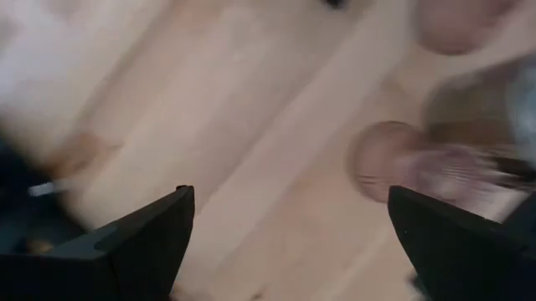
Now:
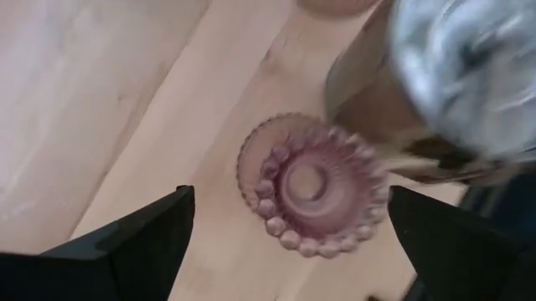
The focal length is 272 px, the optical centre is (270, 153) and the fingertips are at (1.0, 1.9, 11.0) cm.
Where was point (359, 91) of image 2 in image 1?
[470, 120]
